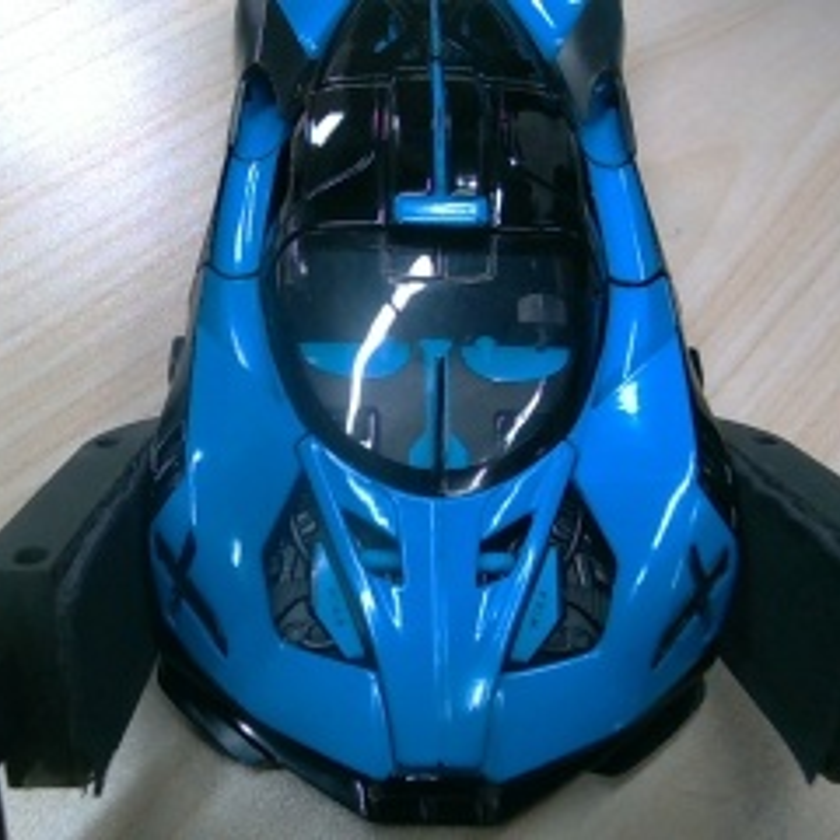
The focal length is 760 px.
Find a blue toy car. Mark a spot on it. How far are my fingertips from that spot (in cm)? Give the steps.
Where the fingertips would meet: pixel (419, 470), depth ≈ 11.4 cm
Blue toy car: pixel (442, 533), depth ≈ 7.7 cm
Forward = object depth - fingertip depth = 7.7 - 11.4 = -3.7 cm
Right of the fingertips ≈ -0.1 cm
Down from the fingertips ≈ 0.4 cm
Distance = sqrt(forward^2 + right^2 + down^2) = sqrt((-3.7)^2 + (-0.1)^2 + 0.4^2) = 3.7 cm
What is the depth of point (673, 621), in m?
0.075
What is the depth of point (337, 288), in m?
0.086
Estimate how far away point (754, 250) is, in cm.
13.9
